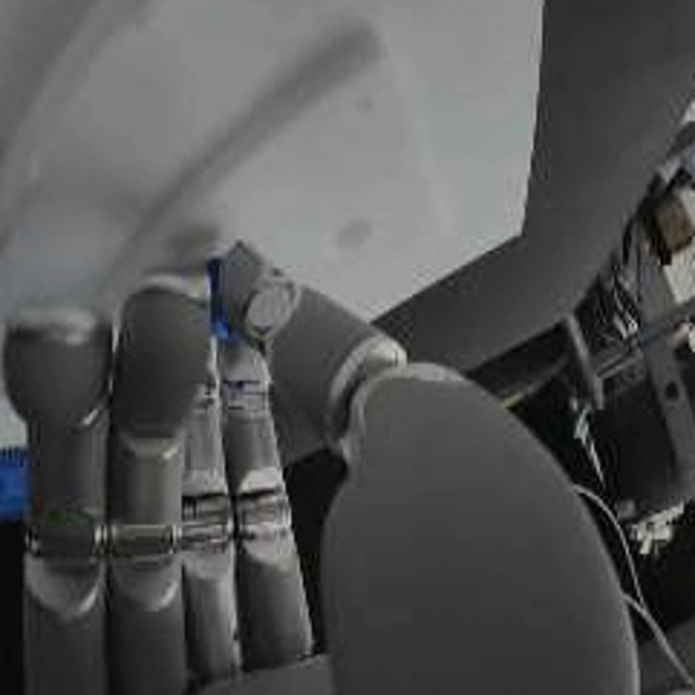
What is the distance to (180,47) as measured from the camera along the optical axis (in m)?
0.07

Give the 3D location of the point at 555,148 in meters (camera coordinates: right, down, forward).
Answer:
(0.099, -0.079, 0.166)

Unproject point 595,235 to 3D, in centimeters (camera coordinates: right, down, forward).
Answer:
(20.2, -8.0, 28.2)

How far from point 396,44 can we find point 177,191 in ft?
0.22

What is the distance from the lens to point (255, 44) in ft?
0.25

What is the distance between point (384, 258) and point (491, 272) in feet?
0.41

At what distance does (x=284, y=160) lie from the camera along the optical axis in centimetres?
10.7

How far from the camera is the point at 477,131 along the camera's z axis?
0.13 m

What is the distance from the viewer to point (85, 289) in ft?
0.36

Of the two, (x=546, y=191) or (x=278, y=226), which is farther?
(x=546, y=191)

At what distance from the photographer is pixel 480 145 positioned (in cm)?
14.1

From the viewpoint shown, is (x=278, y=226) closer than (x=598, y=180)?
Yes

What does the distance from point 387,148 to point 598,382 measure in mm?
1082

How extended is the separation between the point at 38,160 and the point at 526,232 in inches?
9.77

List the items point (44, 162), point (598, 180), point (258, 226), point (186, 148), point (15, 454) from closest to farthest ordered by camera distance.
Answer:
point (44, 162) → point (186, 148) → point (258, 226) → point (15, 454) → point (598, 180)

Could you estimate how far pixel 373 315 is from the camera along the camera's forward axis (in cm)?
24.4

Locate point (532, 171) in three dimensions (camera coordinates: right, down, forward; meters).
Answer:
(0.091, -0.072, 0.178)

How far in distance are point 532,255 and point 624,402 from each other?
965 mm

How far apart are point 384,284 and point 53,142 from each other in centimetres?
16.6

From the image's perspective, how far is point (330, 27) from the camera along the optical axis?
0.265ft

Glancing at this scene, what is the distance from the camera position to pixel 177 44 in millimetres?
68

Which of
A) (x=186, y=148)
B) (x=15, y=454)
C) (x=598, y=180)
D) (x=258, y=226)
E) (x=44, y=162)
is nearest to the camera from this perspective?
(x=44, y=162)

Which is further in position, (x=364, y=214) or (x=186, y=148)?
(x=364, y=214)
